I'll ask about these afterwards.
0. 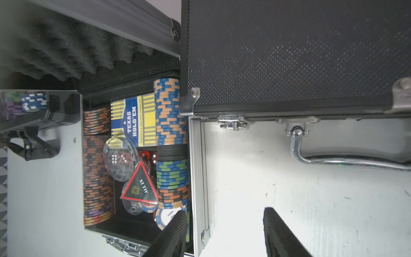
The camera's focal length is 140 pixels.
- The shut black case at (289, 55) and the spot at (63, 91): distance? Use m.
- about 0.34 m
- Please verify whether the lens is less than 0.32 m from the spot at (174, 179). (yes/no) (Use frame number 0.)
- yes
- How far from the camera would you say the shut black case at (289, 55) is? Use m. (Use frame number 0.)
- about 0.10 m
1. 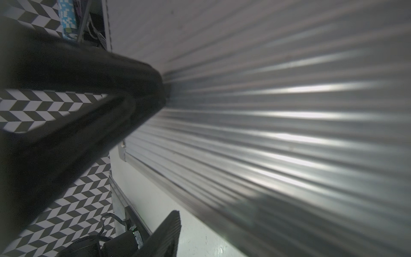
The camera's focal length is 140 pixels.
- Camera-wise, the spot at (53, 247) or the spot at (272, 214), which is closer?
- the spot at (272, 214)
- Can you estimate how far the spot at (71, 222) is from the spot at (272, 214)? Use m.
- about 0.68 m
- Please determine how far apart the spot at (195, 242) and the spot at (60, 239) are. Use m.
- about 0.60 m
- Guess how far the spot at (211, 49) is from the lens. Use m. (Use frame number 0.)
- about 0.12 m
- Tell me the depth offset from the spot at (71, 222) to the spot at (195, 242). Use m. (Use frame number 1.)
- about -0.31 m
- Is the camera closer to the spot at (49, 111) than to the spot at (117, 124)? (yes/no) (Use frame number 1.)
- no
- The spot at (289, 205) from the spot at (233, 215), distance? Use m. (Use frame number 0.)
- about 0.06 m
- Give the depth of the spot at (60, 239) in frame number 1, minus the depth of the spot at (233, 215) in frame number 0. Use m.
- 0.30 m
